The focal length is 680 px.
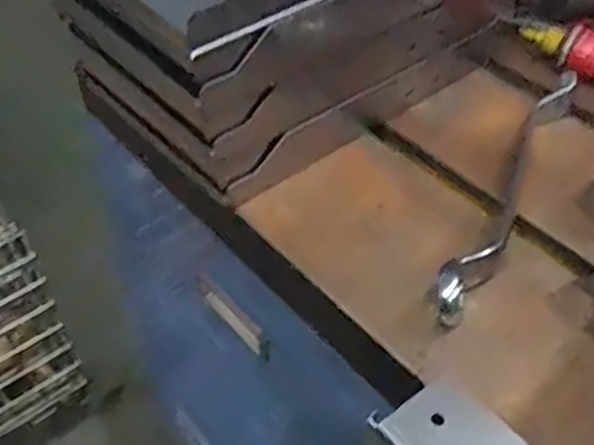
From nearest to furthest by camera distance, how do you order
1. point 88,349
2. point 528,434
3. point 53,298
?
1. point 528,434
2. point 53,298
3. point 88,349

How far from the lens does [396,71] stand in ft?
1.793

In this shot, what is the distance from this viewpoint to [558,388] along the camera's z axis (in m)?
0.413

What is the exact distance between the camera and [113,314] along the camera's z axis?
1105 millimetres

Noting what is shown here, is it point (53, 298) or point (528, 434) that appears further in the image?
point (53, 298)

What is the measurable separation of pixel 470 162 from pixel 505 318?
0.145 m

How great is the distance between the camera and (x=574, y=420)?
398 mm

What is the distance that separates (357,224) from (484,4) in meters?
0.224

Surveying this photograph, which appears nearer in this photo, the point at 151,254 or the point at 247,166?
the point at 247,166

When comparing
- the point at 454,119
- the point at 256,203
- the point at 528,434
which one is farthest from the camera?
the point at 454,119

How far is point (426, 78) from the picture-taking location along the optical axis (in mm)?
582

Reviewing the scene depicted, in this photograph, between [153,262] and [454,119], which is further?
[153,262]

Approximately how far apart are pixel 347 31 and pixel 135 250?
0.673m

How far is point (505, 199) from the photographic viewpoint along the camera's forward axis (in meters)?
0.518

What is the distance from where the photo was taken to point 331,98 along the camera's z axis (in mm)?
518

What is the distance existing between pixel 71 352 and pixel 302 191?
716 millimetres

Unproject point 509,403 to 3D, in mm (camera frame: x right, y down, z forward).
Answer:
(126, 108, 405)

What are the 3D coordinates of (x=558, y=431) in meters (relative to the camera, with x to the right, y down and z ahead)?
(0.151, 0.120, 0.392)

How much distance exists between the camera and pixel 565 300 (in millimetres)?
458

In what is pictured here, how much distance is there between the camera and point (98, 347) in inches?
44.30

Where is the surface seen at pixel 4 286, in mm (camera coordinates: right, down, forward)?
(-405, 89, 940)

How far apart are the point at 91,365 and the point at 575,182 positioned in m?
0.864

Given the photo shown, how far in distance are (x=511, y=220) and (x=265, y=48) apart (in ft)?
0.707
